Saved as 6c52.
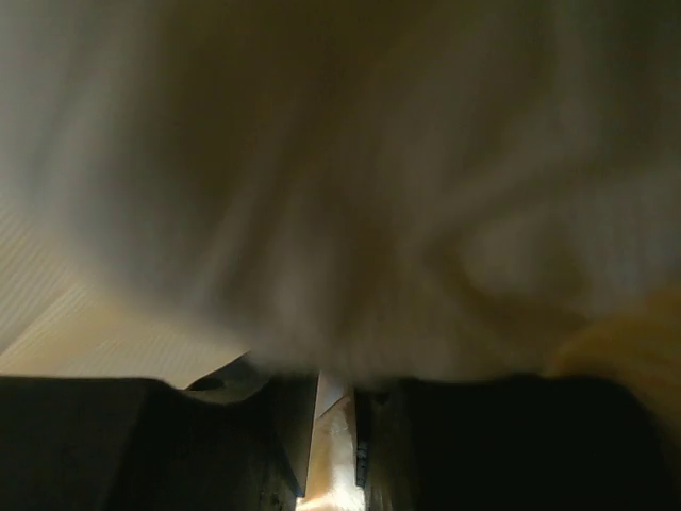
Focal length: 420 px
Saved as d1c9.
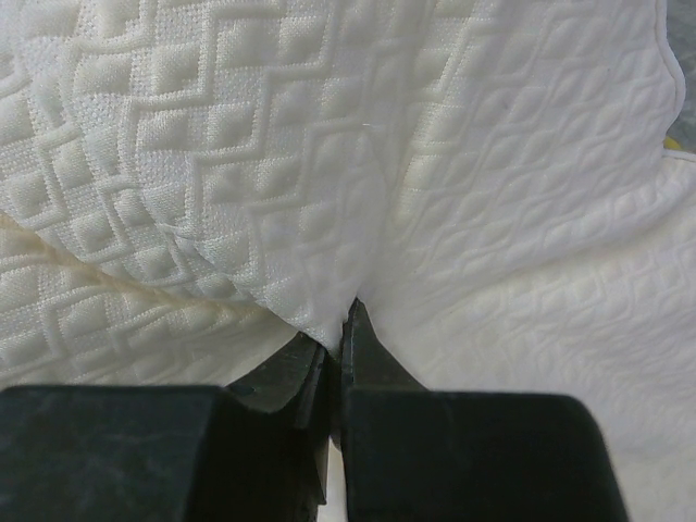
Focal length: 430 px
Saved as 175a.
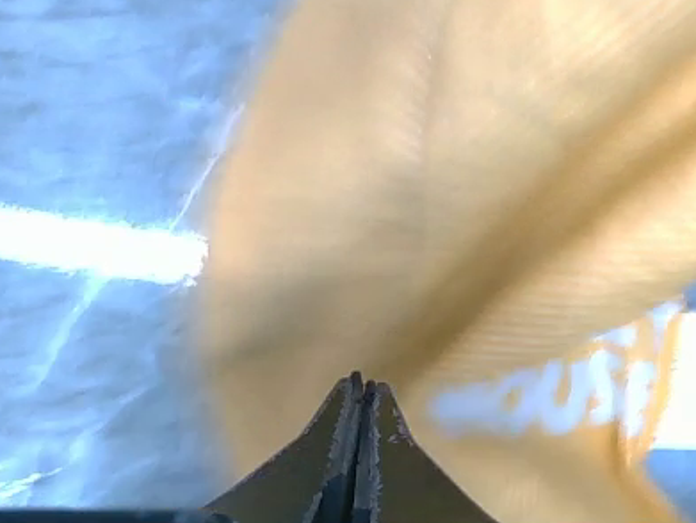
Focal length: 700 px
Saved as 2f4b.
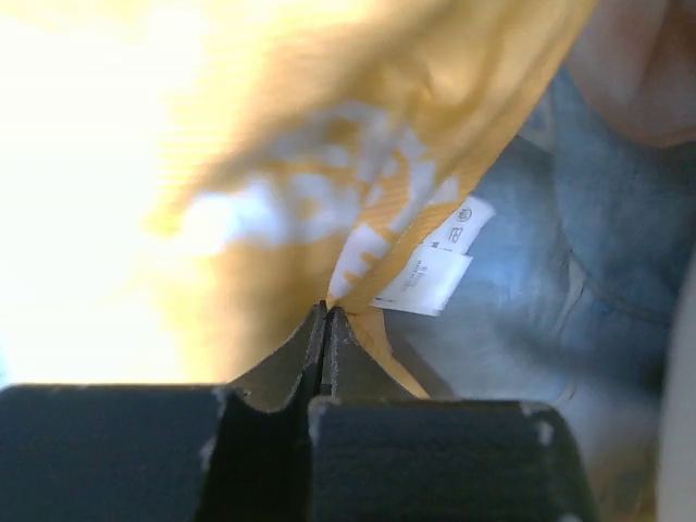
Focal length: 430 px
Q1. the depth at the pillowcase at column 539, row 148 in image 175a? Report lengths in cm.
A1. approximately 20.7 centimetres

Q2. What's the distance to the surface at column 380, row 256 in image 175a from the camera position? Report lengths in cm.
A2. approximately 22.8 centimetres

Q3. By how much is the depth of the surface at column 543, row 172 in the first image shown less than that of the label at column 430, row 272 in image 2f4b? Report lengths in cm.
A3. 8.6 centimetres

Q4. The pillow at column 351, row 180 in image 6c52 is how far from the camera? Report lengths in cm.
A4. approximately 9.7 centimetres

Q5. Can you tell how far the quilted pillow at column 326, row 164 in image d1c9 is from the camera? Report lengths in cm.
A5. approximately 10.6 centimetres

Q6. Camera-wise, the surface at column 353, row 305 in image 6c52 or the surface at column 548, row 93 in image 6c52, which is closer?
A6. the surface at column 548, row 93 in image 6c52

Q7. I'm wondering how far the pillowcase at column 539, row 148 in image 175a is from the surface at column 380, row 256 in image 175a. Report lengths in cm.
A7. approximately 6.1 centimetres

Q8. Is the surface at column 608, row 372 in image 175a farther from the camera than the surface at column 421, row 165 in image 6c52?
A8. yes

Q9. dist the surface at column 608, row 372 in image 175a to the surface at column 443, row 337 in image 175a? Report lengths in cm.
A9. approximately 6.8 centimetres

